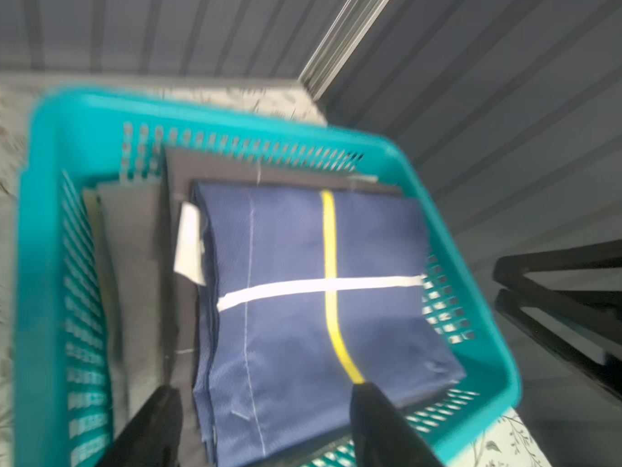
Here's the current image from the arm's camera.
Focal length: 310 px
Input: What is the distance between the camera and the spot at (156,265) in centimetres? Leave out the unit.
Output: 17.3
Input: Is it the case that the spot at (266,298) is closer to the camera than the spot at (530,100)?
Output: Yep
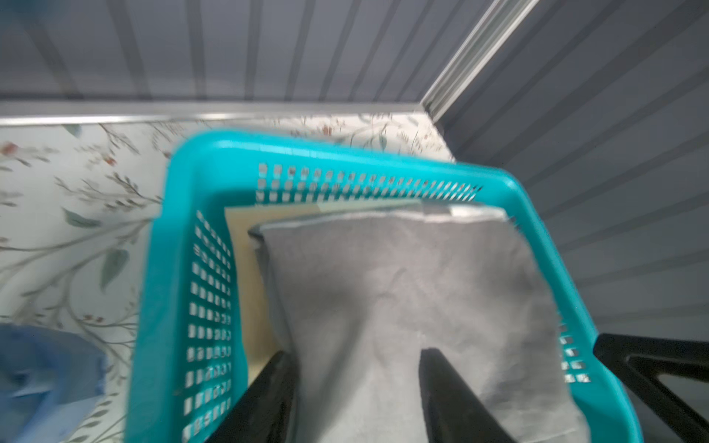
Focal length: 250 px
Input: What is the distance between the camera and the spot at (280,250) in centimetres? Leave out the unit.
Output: 15.4
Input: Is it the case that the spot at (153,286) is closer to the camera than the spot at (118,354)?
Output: Yep
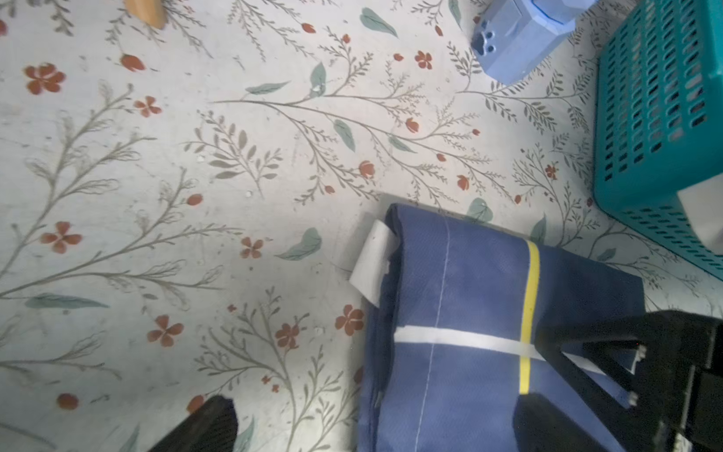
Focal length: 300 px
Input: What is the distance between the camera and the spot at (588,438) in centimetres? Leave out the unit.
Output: 6.7
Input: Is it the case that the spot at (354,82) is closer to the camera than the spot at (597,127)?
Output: Yep
